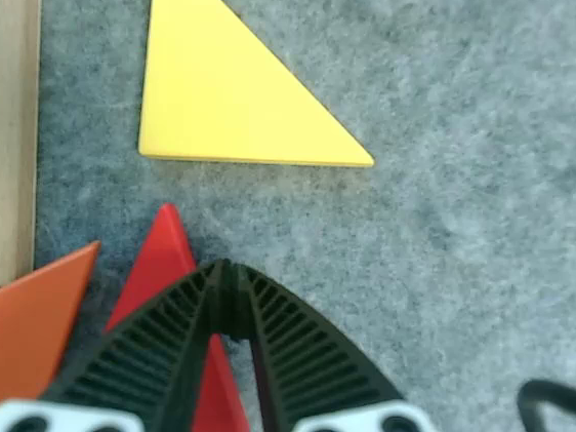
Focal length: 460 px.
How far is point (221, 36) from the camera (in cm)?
14.0
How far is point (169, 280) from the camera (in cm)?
12.8
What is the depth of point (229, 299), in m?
0.115
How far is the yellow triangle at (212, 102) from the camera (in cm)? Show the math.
True size ≈ 4.6 cm
Endpoints: (156, 157), (268, 49)
Size in pixels = √((268 - 156)² + (157 - 49)²) = 156 px
Depth = focal length · true size / size in pixels = 460 · 4.6 / 156 = 13.6 cm
